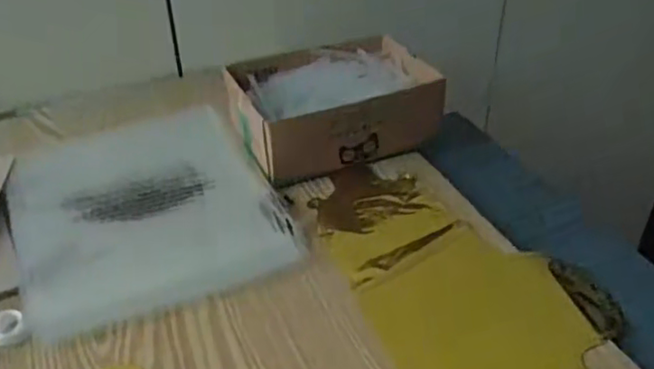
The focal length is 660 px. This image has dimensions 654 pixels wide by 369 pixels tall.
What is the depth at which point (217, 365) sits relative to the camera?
1.474 ft

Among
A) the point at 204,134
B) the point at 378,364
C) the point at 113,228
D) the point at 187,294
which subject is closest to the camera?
the point at 378,364

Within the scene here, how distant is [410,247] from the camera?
53.3cm

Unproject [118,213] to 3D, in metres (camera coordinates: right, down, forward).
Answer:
(-0.179, 0.025, 0.564)

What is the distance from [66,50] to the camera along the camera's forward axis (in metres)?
1.02

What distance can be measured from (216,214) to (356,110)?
16.2 centimetres

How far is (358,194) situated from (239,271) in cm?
13.6

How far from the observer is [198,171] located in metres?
0.61

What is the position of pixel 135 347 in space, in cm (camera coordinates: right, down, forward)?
(-13.4, 11.5, 46.2)

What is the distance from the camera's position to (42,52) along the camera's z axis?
99.3cm

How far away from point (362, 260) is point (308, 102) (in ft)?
0.59

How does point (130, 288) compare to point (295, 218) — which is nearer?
point (130, 288)

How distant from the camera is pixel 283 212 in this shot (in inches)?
22.09

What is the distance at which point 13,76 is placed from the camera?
38.01 inches

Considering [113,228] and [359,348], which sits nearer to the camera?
[359,348]

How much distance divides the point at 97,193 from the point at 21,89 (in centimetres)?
49.5

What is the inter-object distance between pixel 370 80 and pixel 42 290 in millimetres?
348

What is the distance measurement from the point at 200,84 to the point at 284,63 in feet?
0.50

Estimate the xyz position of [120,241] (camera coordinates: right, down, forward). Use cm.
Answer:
(-16.9, 4.7, 53.9)

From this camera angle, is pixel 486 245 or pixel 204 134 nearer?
pixel 486 245

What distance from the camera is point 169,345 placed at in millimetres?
463

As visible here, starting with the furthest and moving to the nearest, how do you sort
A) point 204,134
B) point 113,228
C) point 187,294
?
point 204,134 → point 113,228 → point 187,294

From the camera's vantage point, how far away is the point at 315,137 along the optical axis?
2.018ft
